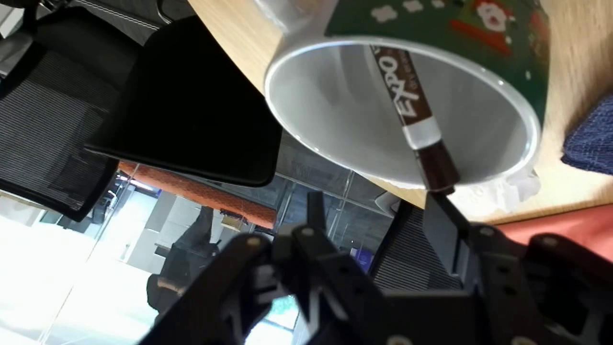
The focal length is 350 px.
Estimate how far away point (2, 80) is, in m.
1.088
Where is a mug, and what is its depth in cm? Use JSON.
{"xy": [316, 101], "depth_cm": 19.0}
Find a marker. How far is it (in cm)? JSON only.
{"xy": [406, 101], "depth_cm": 14.4}
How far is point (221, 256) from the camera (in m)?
0.110
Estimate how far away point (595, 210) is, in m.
0.356
